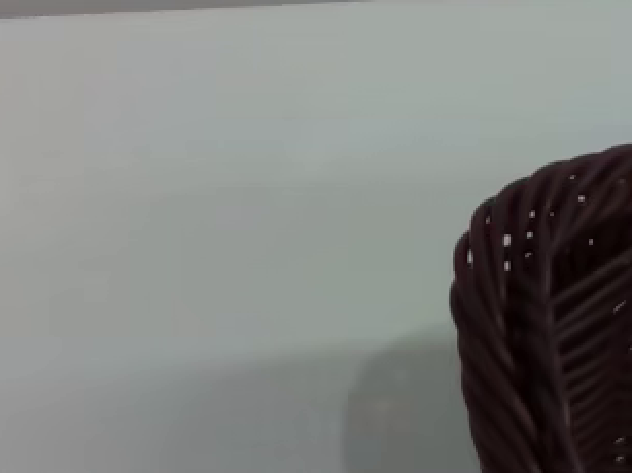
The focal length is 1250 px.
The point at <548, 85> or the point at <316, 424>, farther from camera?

the point at <548, 85>

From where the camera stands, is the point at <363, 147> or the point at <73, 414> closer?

the point at <73, 414>

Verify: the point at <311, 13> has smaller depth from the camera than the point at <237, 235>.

no

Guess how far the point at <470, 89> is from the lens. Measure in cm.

approximately 45.3 centimeters

